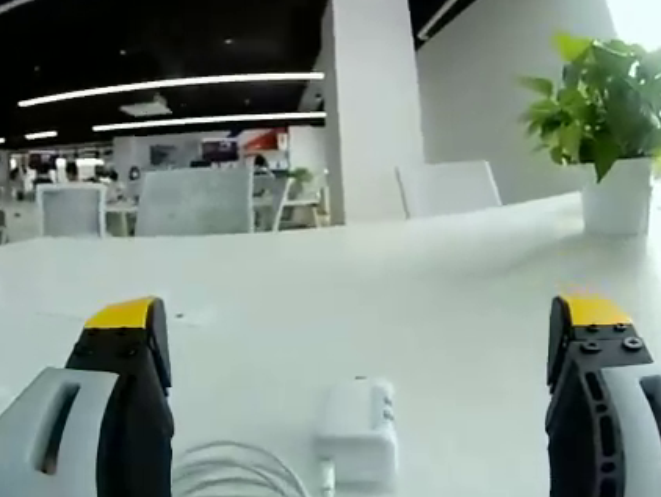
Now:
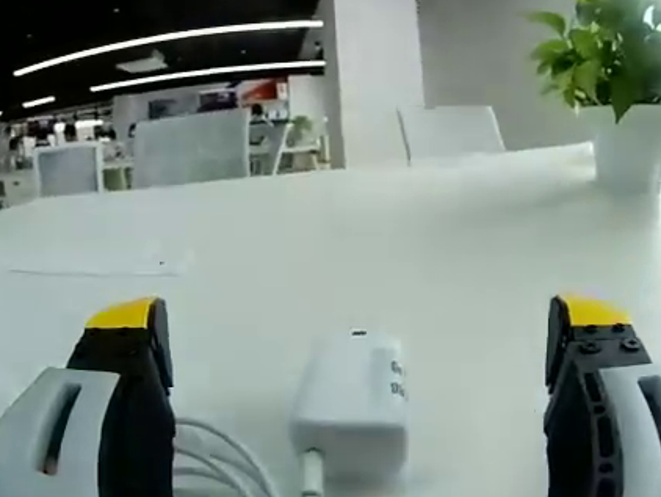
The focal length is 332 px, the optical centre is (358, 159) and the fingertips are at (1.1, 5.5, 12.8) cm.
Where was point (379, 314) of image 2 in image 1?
[377, 361]
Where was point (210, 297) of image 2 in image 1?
[227, 346]
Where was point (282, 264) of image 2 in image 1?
[291, 318]
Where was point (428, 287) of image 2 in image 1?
[420, 339]
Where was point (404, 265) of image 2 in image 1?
[401, 320]
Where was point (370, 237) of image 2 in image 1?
[370, 294]
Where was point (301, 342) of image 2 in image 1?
[311, 383]
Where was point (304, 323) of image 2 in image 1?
[313, 368]
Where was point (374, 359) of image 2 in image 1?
[373, 393]
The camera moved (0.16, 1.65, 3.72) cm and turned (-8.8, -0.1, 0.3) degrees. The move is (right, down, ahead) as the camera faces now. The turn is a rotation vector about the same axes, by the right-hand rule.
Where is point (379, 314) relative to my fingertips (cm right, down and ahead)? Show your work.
Match in image 1: (377, 361)
Lens distortion: too large to triangulate
Depth ≈ 18.8 cm
Right of the camera ≈ 1.3 cm
Down from the camera ≈ 9.5 cm
From the fingertips = (right, down, depth) - fingertips = (1.3, 9.5, 18.8) - (1.1, 5.5, 12.8) = (0.2, 4.0, 6.0) cm
Between the fingers? no
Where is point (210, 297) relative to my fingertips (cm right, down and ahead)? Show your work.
Match in image 1: (227, 346)
Lens distortion: too large to triangulate
Depth ≈ 21.2 cm
Right of the camera ≈ -10.9 cm
Down from the camera ≈ 10.2 cm
From the fingertips = (right, down, depth) - fingertips = (-10.9, 10.2, 21.2) - (1.1, 5.5, 12.8) = (-12.0, 4.7, 8.4) cm
Between the fingers? no
